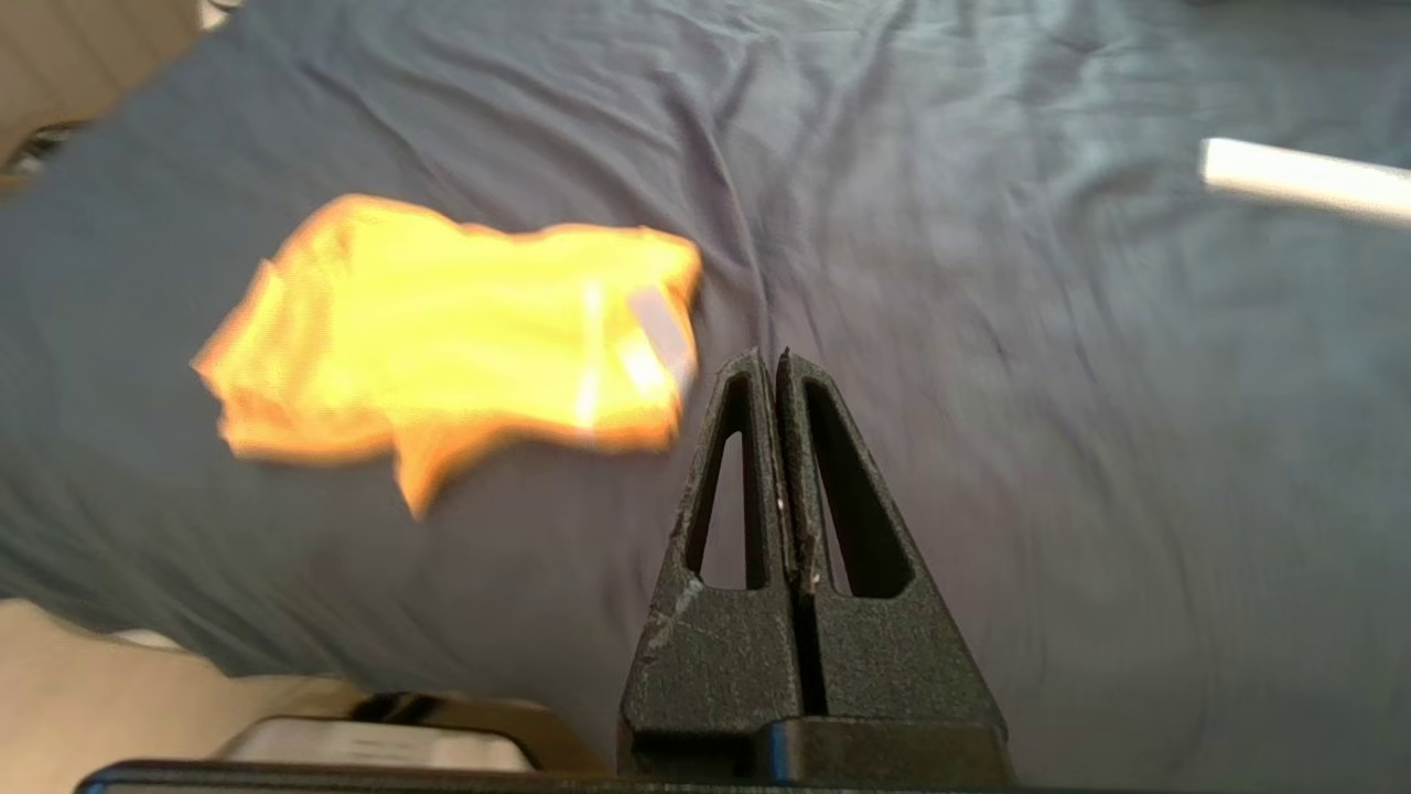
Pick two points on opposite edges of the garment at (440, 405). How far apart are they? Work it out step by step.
Physical size ≈ 19.9 cm
Edge pixels: (429, 508), (461, 224)
Size in pixels = √((461 − 429)² + (508 − 224)²) = 286 px
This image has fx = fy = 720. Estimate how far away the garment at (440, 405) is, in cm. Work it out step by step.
Depth = focal length × physical size ÷ size in pixels = 720 × 19.9 ÷ 286 = 50.1 cm
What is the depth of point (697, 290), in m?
0.497
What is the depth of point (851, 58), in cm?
71.5
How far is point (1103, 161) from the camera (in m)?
0.593
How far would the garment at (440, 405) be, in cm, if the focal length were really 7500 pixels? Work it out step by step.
Depth = focal length × physical size ÷ size in pixels = 7500 × 19.9 ÷ 286 = 521.9 cm
